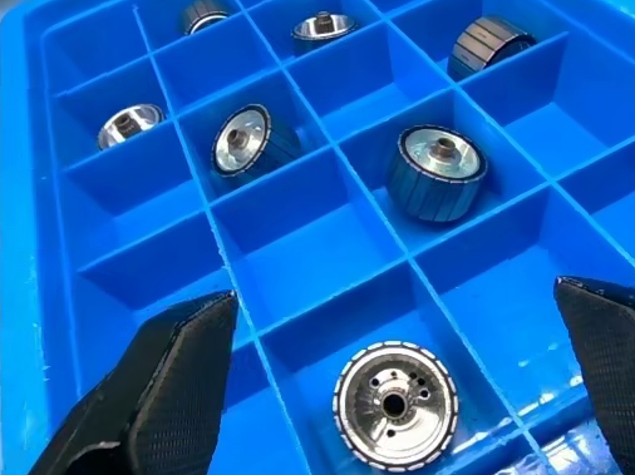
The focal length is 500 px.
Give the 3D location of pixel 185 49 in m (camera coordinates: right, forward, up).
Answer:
(-0.065, 0.244, 0.093)

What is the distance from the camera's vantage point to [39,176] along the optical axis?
18.4cm

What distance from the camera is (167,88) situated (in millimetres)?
232

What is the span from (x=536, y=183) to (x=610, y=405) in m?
0.090

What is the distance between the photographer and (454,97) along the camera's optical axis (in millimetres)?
184

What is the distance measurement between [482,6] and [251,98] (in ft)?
0.389

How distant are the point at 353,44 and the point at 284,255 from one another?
3.93 inches

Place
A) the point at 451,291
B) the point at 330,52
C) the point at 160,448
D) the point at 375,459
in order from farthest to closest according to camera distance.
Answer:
the point at 330,52 → the point at 451,291 → the point at 375,459 → the point at 160,448

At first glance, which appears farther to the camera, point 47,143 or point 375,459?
point 47,143

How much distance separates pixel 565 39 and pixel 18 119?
0.717 feet

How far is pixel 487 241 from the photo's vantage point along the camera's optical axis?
0.523 feet

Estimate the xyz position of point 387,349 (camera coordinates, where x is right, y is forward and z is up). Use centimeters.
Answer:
(2.1, 14.9, -3.4)

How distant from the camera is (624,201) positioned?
175mm

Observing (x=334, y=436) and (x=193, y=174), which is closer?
(x=334, y=436)

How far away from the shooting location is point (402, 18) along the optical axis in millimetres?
221

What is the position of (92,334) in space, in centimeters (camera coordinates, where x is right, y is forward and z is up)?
(-7.1, 16.0, -3.1)

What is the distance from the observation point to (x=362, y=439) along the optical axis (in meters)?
0.141

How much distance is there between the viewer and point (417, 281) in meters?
0.152

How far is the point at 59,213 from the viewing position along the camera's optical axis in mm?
182

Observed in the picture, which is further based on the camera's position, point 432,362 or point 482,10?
point 482,10

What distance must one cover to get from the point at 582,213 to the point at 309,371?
102 millimetres

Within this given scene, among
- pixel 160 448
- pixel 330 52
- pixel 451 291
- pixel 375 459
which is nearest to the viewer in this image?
pixel 160 448

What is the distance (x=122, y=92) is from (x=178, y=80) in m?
0.027
